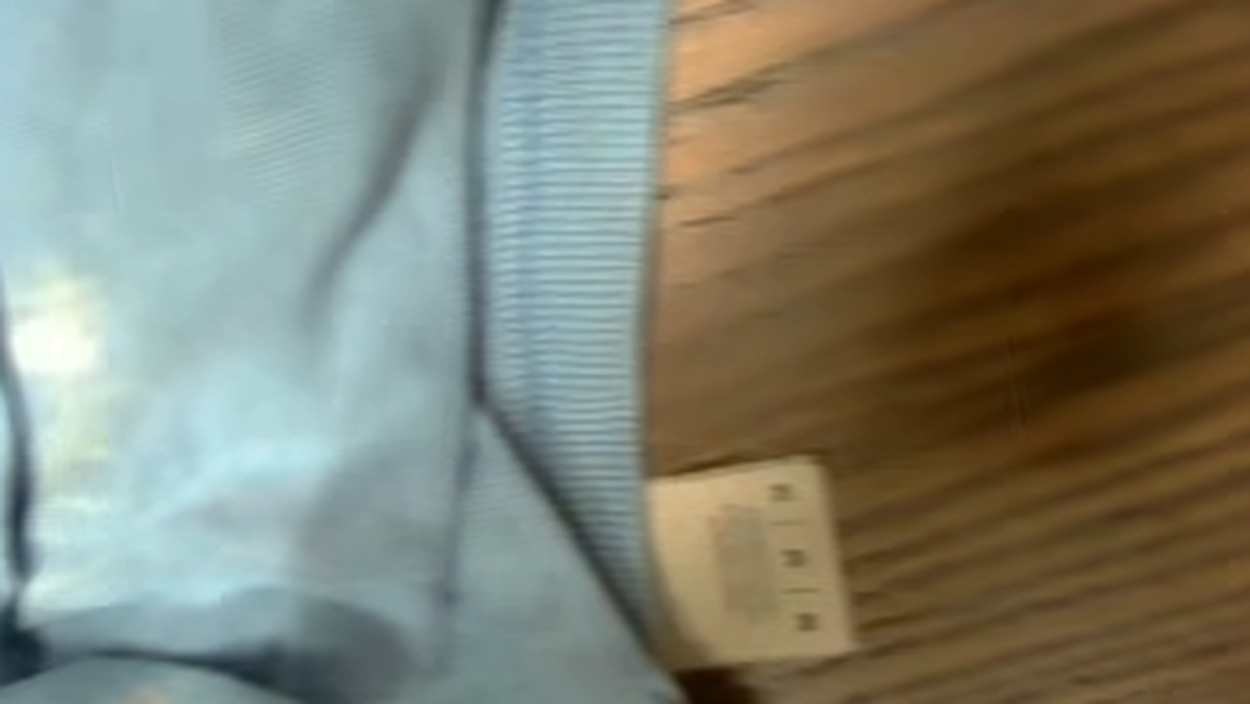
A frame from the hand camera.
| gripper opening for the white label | 22 mm. |
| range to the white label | 143 mm. |
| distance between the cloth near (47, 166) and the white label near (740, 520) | 94 mm. |
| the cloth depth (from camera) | 134 mm. |
